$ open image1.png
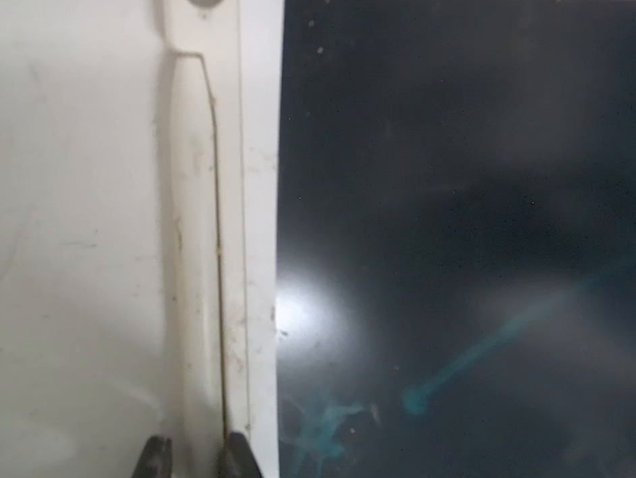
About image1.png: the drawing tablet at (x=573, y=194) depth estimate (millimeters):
132
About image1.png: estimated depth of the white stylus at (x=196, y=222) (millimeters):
84
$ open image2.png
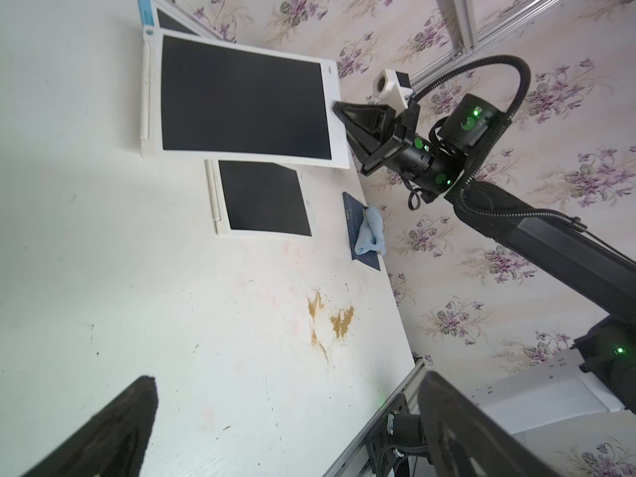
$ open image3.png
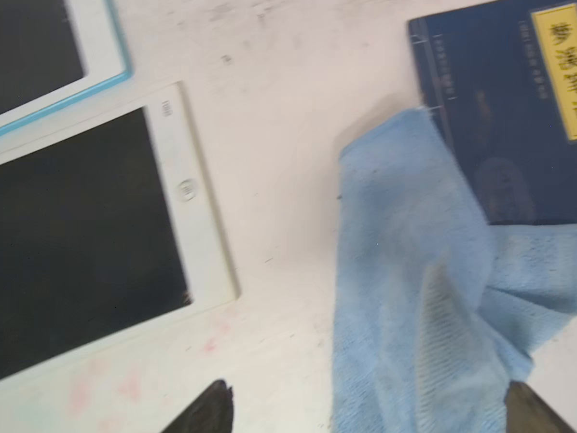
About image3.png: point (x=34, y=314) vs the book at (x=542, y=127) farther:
point (x=34, y=314)
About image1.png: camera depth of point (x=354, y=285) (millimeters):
107
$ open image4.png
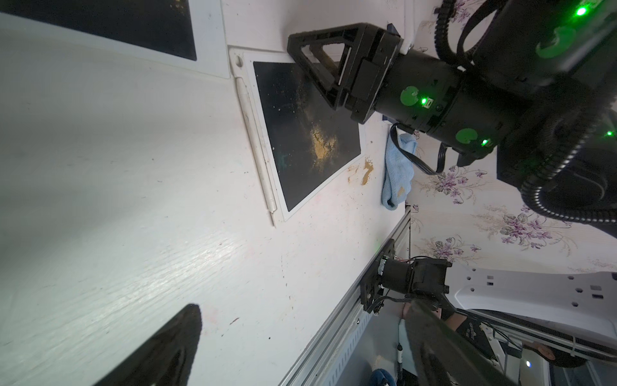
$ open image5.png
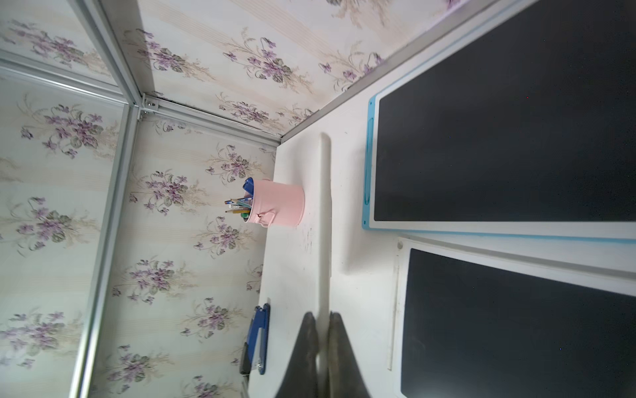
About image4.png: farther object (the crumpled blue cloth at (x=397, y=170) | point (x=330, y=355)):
crumpled blue cloth at (x=397, y=170)
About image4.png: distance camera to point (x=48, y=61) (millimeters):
103
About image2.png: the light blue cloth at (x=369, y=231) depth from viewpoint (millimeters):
683
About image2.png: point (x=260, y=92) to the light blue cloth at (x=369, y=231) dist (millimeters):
437
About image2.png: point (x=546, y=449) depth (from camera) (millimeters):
694
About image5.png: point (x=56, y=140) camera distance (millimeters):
516
